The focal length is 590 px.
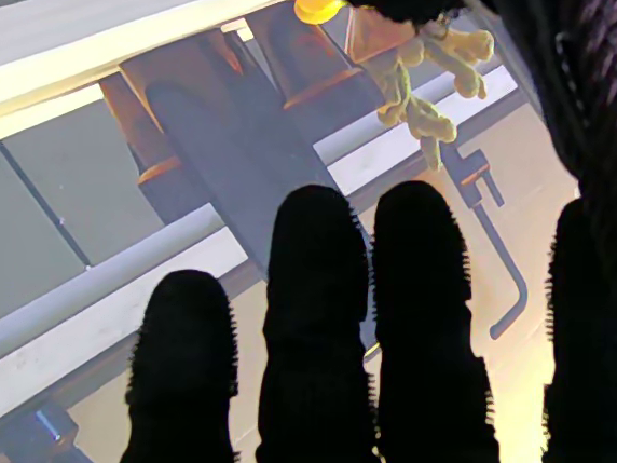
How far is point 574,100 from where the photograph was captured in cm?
8.7

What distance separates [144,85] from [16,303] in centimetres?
15.4

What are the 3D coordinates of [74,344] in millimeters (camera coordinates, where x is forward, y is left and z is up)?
(370, 130, -66)

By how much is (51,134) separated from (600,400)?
36.4 cm

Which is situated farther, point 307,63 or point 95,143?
point 307,63

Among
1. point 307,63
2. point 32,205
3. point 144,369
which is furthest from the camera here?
point 307,63

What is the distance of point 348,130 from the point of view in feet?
1.52

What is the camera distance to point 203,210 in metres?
0.41

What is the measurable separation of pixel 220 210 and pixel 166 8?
0.14m

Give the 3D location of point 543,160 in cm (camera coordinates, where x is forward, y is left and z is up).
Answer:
(55.1, -23.1, 7.1)

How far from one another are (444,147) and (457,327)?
41.3 cm

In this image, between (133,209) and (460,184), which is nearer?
(133,209)

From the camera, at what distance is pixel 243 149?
429 millimetres

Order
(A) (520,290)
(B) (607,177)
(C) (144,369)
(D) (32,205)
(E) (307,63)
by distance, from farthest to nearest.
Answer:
1. (A) (520,290)
2. (E) (307,63)
3. (D) (32,205)
4. (C) (144,369)
5. (B) (607,177)

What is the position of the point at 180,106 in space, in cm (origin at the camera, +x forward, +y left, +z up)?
(41.9, 8.0, 8.2)

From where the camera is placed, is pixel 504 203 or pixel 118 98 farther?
pixel 504 203

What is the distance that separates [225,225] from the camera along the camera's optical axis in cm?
41.5

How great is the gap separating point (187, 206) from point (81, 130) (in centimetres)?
7.5

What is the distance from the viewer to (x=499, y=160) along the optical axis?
1.724 ft

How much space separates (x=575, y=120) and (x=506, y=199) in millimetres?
456

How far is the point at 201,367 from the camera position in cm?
11.0

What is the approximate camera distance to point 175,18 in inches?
16.91

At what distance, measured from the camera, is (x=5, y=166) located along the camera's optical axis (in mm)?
376
